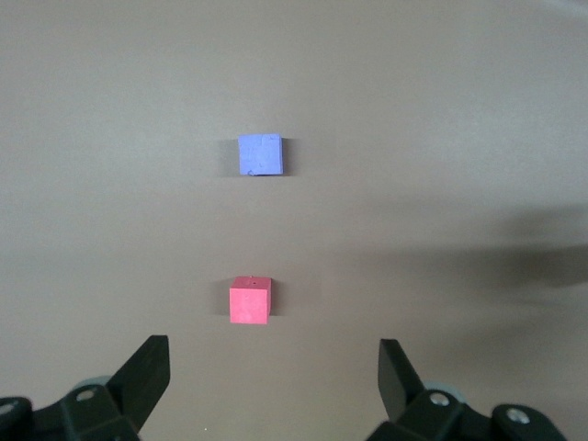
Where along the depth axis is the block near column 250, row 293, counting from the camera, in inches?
22.2 inches
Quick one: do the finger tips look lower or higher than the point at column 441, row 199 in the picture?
Lower
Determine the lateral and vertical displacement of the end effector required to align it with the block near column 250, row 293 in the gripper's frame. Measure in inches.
Left: 2.5 inches; down: 3.2 inches
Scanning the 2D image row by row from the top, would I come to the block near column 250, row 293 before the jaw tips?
Yes
